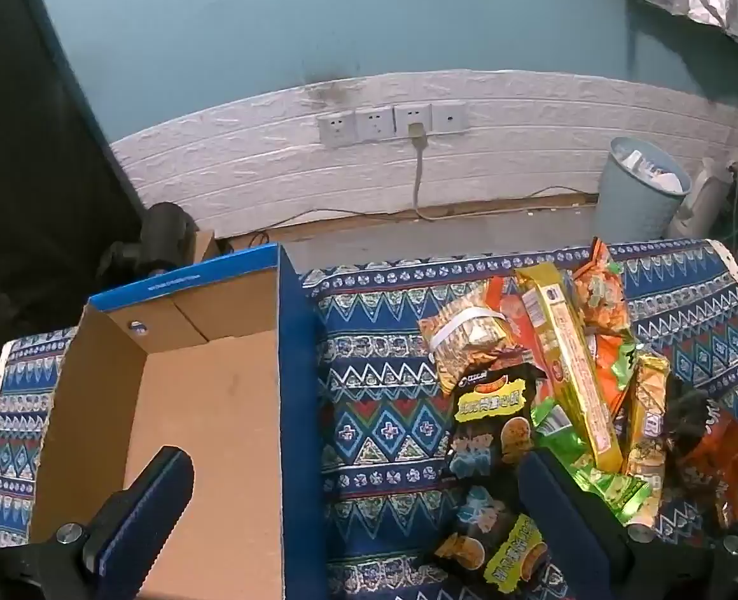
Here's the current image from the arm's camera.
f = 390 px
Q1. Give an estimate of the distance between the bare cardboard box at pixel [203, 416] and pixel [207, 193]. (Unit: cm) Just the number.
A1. 67.4

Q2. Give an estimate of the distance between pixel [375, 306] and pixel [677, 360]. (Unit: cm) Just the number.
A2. 36.7

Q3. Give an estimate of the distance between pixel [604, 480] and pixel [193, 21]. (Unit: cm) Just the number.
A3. 89.3

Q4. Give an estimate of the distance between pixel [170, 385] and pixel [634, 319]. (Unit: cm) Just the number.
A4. 53.6

